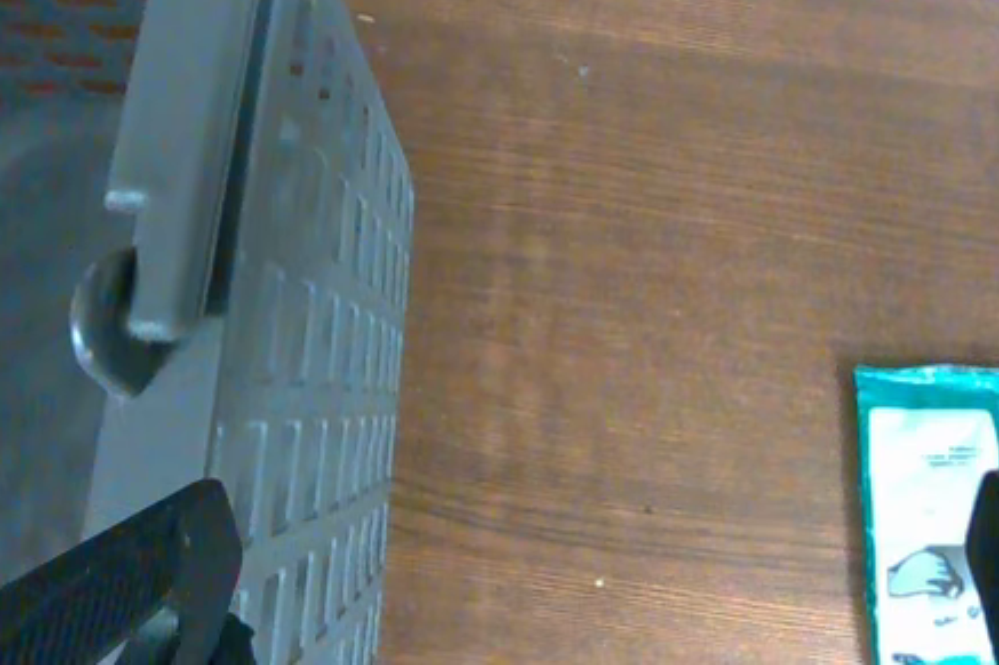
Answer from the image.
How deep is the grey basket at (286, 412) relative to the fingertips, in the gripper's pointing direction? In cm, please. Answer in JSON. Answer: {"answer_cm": 7.1}
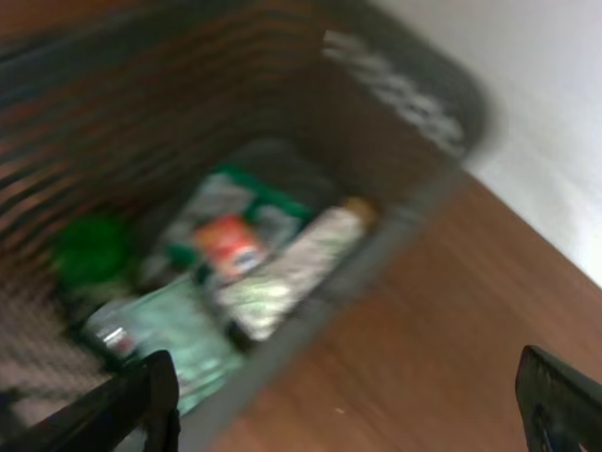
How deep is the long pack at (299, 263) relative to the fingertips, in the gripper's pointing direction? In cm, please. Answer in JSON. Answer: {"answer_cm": 34.9}
